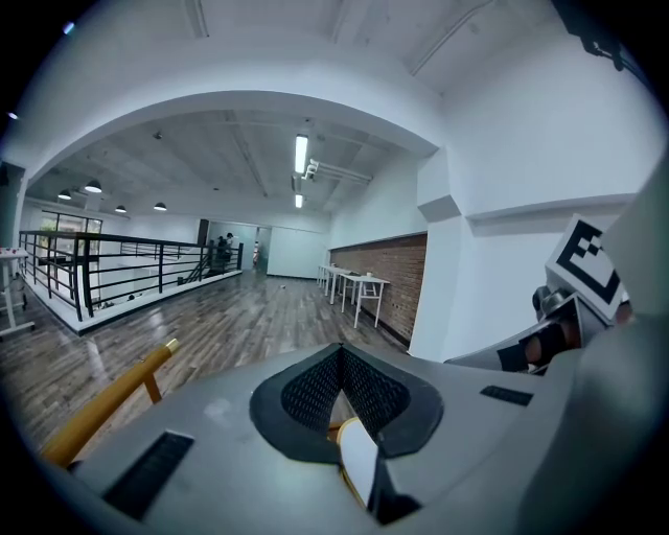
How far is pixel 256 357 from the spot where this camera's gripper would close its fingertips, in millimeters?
1606

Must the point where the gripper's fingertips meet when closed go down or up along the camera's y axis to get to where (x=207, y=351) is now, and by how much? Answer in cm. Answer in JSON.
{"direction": "down", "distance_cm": 74.7}

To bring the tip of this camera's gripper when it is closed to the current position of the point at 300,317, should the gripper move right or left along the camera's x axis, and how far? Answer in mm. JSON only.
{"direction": "left", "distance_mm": 625}

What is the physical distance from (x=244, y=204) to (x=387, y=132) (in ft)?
18.295

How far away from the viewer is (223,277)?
14.344 feet

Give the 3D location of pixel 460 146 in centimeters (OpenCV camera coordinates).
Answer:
(113.7, -112.8, 104.4)

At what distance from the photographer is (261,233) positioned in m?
5.621

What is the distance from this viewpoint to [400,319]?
2.006 m

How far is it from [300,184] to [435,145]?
10.809ft

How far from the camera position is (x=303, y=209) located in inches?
224.75

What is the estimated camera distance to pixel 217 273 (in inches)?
172.30

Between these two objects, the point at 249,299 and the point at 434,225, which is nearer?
the point at 434,225

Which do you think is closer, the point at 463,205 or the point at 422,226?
the point at 463,205

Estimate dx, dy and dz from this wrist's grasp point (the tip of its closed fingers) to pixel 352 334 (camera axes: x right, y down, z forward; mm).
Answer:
(186, 870, 1948)

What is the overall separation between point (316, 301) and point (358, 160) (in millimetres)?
3161

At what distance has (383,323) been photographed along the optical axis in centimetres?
239.1

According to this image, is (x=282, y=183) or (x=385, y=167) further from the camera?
(x=282, y=183)

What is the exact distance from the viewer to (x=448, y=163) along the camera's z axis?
3.376ft

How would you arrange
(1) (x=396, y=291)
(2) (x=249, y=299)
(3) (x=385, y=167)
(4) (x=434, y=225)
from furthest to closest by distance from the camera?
(2) (x=249, y=299)
(3) (x=385, y=167)
(1) (x=396, y=291)
(4) (x=434, y=225)

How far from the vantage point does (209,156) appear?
9.514 ft

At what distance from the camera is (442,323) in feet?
3.863

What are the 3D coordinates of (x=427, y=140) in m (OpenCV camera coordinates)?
(0.769, -1.106, 1.055)

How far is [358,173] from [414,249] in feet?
6.532

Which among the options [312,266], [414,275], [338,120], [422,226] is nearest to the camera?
[338,120]

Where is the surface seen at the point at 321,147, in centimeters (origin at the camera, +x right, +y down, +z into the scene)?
(-33.1, -231.4, 263.6)

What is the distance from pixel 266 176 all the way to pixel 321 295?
389.6 centimetres

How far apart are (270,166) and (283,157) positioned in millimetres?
665
